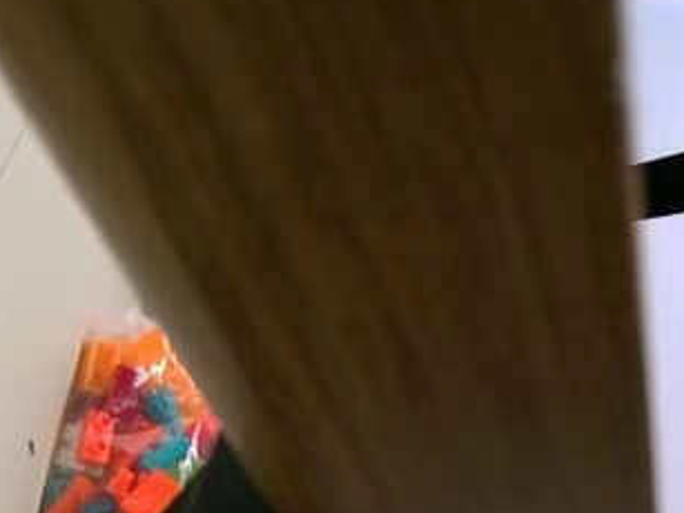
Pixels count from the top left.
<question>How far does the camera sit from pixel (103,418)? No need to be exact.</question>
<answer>approximately 48 centimeters</answer>
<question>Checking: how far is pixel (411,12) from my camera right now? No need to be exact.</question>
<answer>approximately 4 centimeters</answer>
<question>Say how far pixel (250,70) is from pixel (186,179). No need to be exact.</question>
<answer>approximately 1 centimeter</answer>
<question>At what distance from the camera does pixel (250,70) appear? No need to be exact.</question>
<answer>approximately 5 centimeters</answer>
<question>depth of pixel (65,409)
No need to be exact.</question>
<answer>approximately 51 centimeters</answer>
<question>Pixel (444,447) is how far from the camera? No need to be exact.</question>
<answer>approximately 6 centimeters</answer>
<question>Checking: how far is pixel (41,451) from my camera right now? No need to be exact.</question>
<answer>approximately 48 centimeters</answer>
